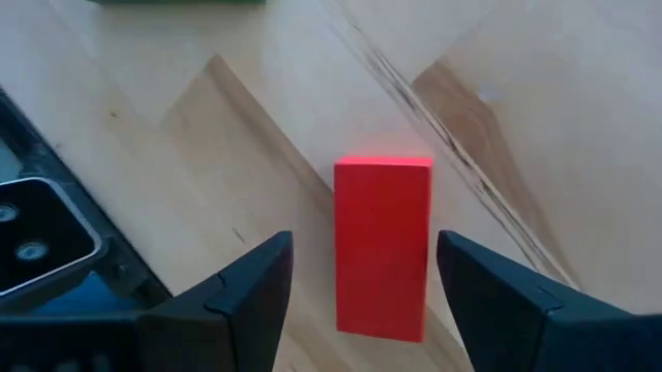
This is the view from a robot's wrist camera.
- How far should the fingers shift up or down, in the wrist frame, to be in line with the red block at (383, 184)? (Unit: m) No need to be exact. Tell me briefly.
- Should be 0.02 metres up.
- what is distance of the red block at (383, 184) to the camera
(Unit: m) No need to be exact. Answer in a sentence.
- I'd estimate 0.10 metres.
